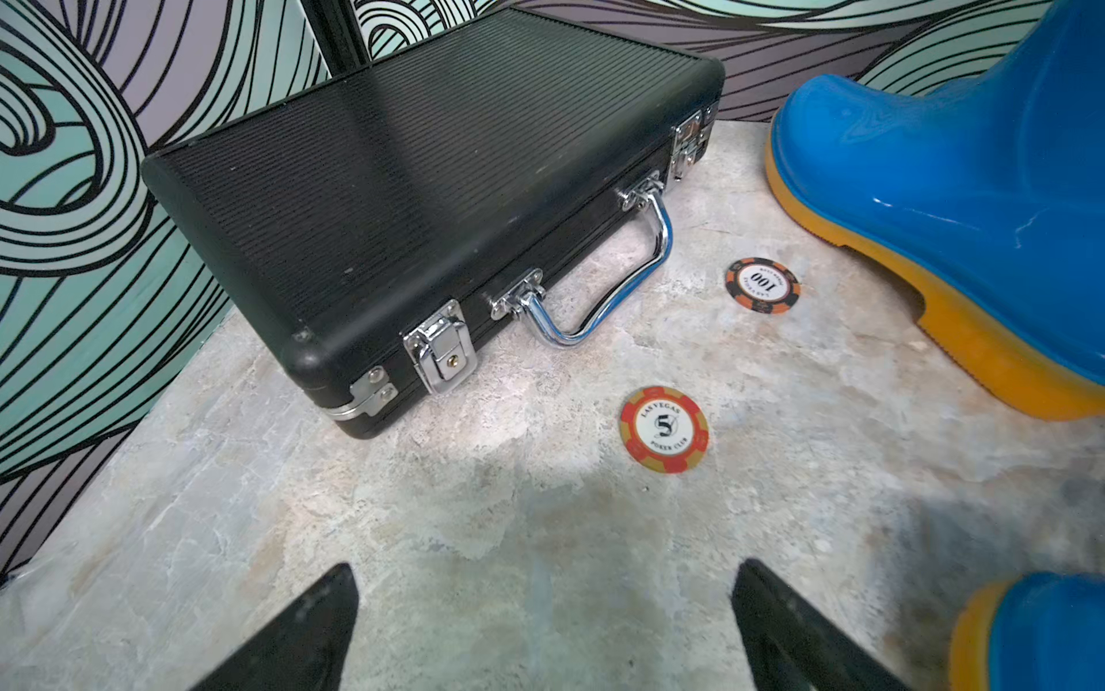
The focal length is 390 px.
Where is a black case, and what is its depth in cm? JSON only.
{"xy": [419, 197], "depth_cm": 18.4}
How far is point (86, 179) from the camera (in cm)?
20.9
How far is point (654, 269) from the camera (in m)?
0.232
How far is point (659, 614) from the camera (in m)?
0.143
